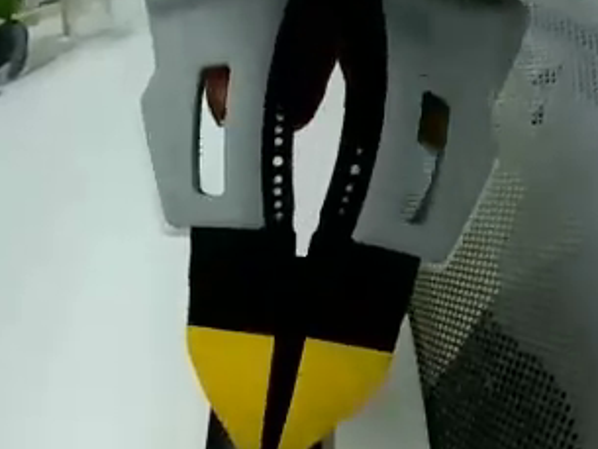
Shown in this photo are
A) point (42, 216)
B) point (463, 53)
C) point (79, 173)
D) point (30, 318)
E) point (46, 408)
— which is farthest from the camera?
point (79, 173)

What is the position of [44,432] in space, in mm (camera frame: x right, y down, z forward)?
(-101, 79, 126)

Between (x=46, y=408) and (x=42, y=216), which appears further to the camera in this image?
(x=42, y=216)

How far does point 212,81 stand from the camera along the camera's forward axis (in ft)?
0.30

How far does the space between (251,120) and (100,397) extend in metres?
0.13

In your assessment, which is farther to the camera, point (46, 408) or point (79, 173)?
point (79, 173)

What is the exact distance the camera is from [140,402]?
143 mm

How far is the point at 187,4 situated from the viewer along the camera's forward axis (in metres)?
0.08

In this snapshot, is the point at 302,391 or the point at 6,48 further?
the point at 6,48

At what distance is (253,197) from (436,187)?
4.3 cm

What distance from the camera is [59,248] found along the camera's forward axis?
207 millimetres

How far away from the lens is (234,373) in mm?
105

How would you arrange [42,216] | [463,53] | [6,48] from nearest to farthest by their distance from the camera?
[463,53] < [42,216] < [6,48]

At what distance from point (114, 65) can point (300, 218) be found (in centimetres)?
39.2

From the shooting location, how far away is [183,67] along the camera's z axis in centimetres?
8.7

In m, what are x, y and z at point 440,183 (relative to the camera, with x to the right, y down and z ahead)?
(0.033, -0.011, 0.095)

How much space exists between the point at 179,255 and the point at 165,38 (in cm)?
14.0

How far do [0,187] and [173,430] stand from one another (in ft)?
0.80

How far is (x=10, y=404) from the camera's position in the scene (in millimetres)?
132

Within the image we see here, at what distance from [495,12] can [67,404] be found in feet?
0.63

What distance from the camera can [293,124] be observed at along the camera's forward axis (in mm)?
102

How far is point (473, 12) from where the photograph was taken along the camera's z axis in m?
0.08

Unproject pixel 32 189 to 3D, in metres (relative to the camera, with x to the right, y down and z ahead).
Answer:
(-0.189, -0.033, 0.254)
